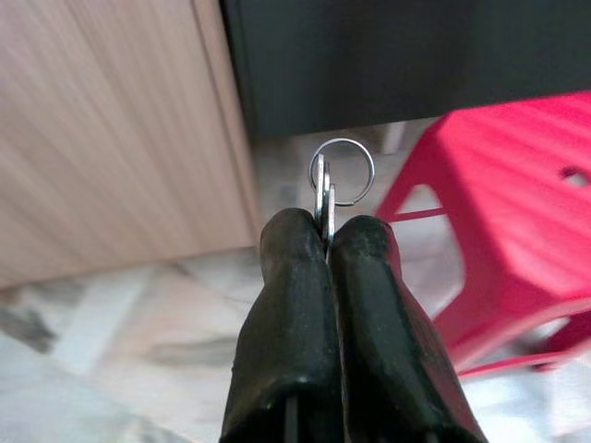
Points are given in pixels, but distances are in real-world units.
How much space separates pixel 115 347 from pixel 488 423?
73.6cm

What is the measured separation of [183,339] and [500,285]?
629mm

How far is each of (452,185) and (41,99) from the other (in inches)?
17.80

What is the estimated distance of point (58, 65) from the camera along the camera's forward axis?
1.175 feet

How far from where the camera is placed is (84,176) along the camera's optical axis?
499 millimetres

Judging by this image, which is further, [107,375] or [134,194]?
[107,375]

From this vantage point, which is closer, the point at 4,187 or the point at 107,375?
the point at 4,187

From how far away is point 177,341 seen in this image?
77.6 cm

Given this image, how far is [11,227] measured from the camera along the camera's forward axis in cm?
56.6

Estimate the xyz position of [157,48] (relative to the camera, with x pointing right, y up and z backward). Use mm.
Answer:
(-137, 168, -361)

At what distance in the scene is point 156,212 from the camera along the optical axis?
60.3 cm

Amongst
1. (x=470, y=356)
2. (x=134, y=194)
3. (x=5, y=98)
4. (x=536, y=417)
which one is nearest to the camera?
(x=5, y=98)

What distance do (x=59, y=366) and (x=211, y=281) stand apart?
34.4 centimetres

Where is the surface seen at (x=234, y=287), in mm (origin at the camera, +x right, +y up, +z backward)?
(-142, -145, -826)

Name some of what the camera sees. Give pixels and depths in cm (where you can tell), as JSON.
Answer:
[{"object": "ring", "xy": [343, 171]}, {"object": "keys", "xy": [322, 199], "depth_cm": 10.3}]

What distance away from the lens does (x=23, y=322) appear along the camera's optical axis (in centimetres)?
80.4

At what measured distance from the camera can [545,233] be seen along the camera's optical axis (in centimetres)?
37.3

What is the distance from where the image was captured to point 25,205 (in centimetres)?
52.7
